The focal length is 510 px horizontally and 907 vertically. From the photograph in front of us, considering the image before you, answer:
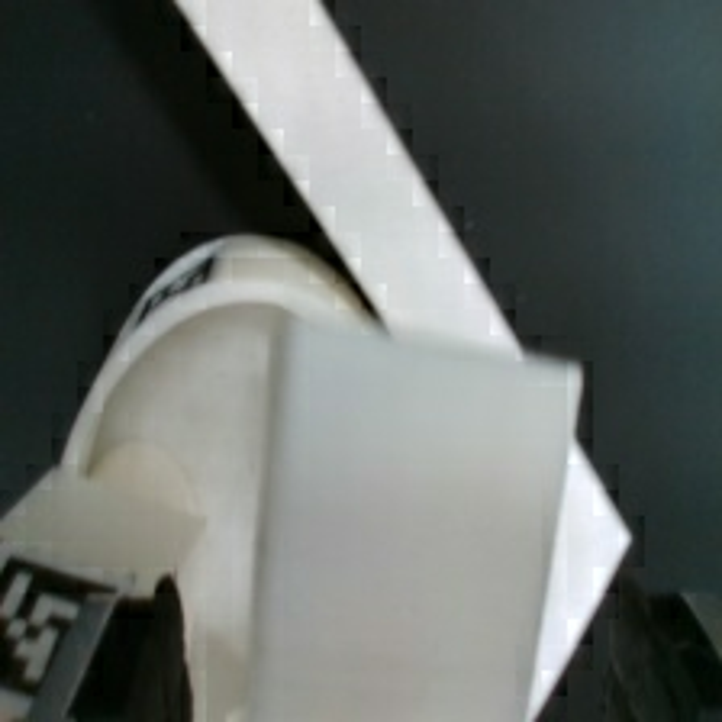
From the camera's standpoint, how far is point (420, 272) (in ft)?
0.405

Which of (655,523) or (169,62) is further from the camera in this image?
(655,523)

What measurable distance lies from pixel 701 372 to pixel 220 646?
0.548 ft

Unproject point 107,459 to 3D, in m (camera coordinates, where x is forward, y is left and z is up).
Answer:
(0.114, 0.057, -0.013)

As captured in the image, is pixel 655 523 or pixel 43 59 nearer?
pixel 43 59

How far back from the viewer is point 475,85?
147mm

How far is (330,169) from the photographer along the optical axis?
4.55 inches

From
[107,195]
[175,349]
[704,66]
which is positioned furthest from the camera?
[704,66]

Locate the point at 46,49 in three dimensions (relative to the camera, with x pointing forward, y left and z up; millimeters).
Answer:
(127, 80, 43)

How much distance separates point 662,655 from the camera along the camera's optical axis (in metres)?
0.072

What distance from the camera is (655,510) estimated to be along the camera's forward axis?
186mm

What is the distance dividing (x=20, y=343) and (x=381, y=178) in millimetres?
102

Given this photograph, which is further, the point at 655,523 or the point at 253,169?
the point at 655,523

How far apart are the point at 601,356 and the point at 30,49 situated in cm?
17.3

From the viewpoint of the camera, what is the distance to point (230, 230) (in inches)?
5.60

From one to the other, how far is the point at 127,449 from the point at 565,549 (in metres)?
0.117

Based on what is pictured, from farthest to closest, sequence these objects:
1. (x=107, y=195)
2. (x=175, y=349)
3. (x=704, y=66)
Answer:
1. (x=704, y=66)
2. (x=107, y=195)
3. (x=175, y=349)

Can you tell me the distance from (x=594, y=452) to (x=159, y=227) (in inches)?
5.74

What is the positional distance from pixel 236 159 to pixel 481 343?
0.071m

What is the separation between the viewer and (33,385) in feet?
0.463

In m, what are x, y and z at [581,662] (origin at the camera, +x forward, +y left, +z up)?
(0.194, -0.082, -0.066)

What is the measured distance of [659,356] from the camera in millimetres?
174

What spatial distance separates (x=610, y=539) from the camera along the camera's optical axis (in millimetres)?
149
